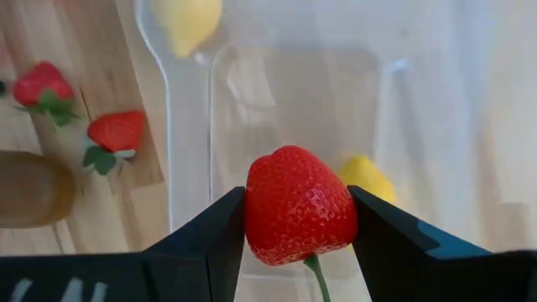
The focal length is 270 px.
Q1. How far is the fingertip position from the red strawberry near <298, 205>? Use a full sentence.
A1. From the fingertips, the distance to the red strawberry near <298, 205> comes to 2.3 centimetres.

